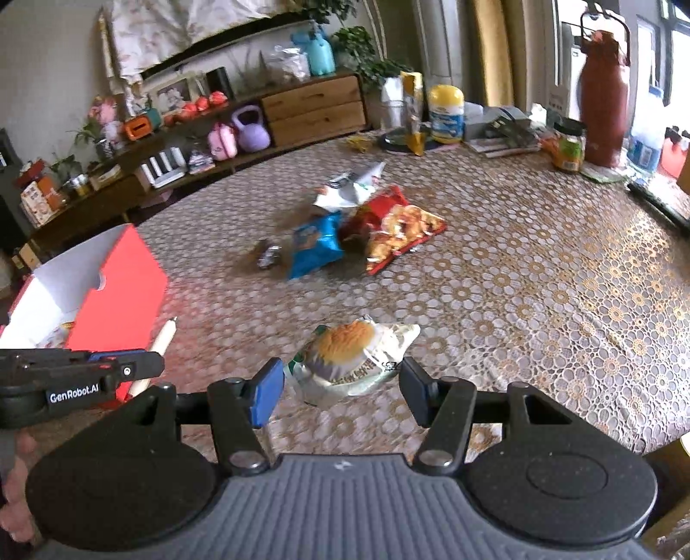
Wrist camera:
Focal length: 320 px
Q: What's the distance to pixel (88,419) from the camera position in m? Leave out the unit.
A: 0.276
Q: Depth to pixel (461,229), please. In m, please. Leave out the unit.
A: 0.374
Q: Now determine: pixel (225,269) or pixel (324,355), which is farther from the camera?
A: pixel (225,269)
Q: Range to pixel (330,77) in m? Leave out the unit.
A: 1.393
